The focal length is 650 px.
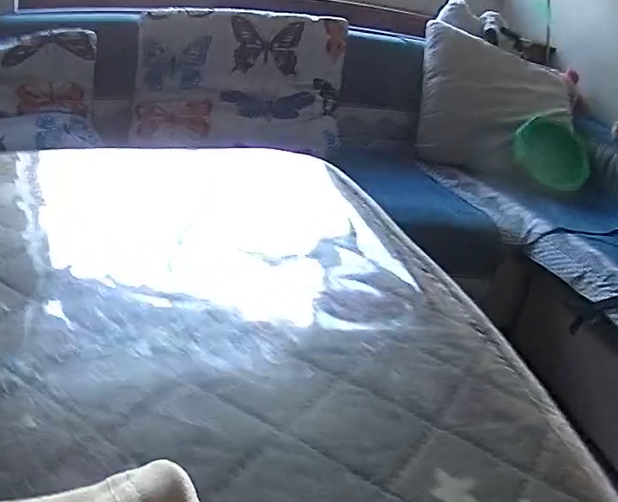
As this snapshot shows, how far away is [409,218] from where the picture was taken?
1.559 m

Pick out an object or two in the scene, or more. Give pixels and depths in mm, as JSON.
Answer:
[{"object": "blue sofa", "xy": [383, 60], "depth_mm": 2037}, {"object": "green bowl", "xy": [552, 149], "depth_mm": 1937}]

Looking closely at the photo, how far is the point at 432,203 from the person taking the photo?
5.447 feet

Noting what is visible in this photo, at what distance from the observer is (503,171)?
6.560 feet

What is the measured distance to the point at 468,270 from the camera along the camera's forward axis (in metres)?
1.631

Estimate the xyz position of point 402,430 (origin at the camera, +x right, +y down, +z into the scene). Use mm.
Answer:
(44, 80, 284)

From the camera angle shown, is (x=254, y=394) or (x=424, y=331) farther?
(x=424, y=331)

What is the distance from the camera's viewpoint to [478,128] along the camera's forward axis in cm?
200.3

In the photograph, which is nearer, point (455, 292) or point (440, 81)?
point (455, 292)

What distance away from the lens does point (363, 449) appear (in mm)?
266

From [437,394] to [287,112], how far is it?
1619 millimetres

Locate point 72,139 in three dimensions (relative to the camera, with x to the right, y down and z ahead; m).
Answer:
(-0.599, -0.307, 1.575)

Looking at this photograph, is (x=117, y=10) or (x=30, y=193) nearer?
(x=30, y=193)

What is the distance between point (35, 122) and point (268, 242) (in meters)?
1.352

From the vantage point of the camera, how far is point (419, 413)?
0.975 ft

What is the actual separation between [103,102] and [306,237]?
1460mm

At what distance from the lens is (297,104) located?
186.8 cm

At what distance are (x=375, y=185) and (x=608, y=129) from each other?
3.527 ft
